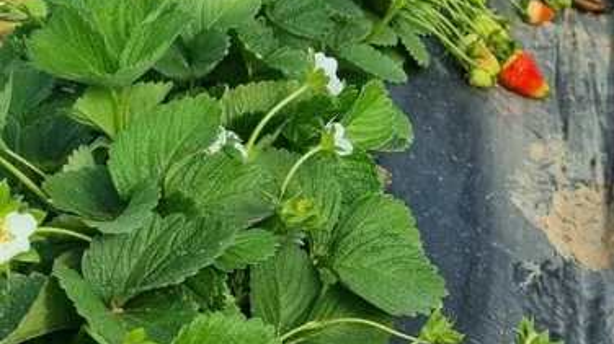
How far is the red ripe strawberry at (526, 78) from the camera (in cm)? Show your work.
Endpoints: (498, 81), (547, 81)
Physical size ≈ 4.2 cm
Apparent size = 547 - 498 = 49 px
Focal length ≈ 940 px
Depth = focal length · physical size / apparent size = 940 · 4.2 / 49 = 80.6 cm
